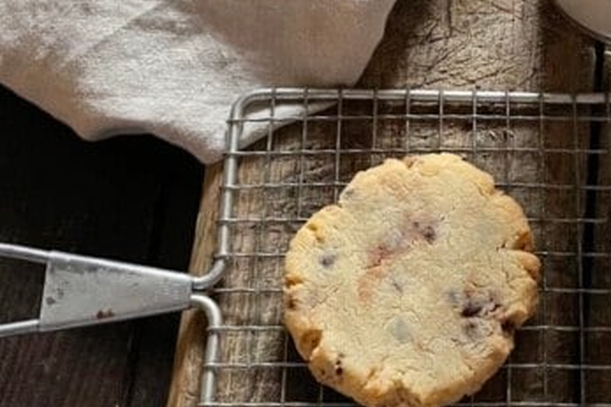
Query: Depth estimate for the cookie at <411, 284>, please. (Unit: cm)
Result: ~50.6 centimetres
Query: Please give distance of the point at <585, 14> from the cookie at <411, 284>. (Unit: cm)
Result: ~12.1 centimetres
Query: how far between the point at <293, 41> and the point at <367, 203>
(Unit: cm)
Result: ~7.5 centimetres
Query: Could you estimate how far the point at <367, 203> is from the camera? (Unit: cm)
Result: ~51.9 centimetres
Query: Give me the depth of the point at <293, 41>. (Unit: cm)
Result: ~55.8 centimetres
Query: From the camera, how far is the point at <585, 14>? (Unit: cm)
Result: ~55.8 centimetres
